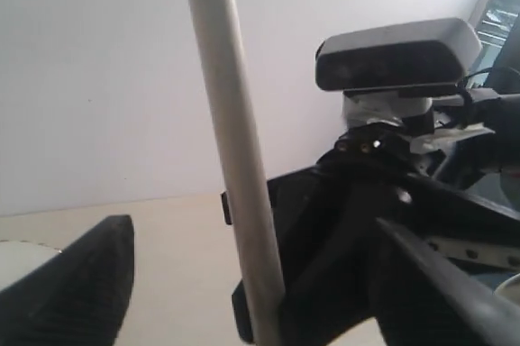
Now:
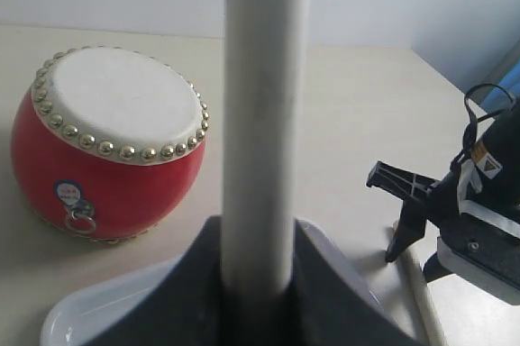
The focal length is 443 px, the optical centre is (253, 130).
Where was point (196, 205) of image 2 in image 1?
out of view
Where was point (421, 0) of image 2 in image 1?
[306, 141]
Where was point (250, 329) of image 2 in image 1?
moved
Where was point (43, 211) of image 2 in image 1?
out of view
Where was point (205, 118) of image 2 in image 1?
hidden
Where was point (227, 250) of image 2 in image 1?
on the gripper
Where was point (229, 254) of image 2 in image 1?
on the gripper
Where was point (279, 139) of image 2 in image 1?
moved
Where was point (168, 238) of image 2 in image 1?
out of view
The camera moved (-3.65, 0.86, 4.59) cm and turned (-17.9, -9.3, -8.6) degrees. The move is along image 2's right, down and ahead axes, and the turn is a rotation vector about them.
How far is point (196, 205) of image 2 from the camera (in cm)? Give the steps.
Match in image 1: out of view, so can't triangulate
Depth ≈ 43.5 cm
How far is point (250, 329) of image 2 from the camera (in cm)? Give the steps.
Match in image 1: it moved, so can't triangulate
Depth ≈ 8.0 cm
